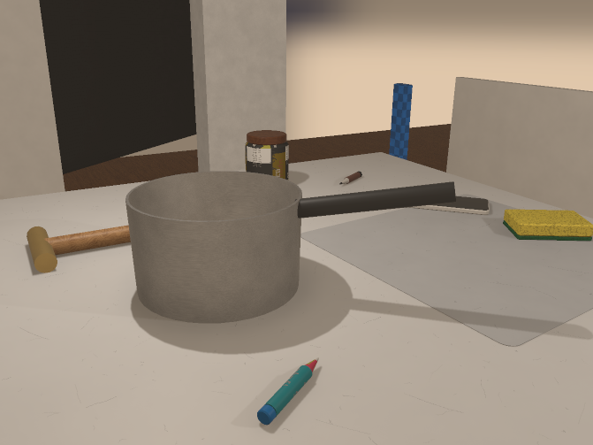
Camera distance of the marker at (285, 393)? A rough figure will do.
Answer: 453mm
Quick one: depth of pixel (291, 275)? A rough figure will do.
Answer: 622mm
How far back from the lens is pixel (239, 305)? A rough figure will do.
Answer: 579mm
